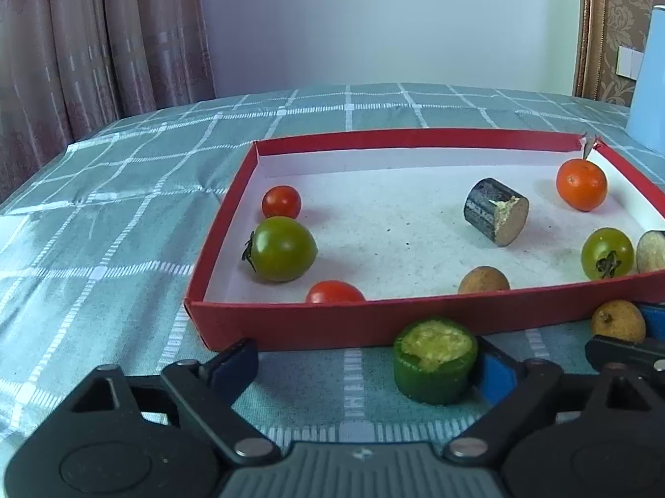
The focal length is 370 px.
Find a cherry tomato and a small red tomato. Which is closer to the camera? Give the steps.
Cherry tomato: at (280, 251), depth ~ 18.5 cm
Small red tomato: at (280, 200), depth ~ 23.2 cm
Comparison: 18.5 < 23.2
Closer to the camera: cherry tomato
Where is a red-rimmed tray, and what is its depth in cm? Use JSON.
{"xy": [378, 190], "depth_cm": 27.6}
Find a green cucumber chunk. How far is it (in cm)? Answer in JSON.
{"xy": [433, 351], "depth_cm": 12.9}
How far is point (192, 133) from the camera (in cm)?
42.1
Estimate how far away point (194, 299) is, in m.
0.149
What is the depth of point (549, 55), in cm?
88.7
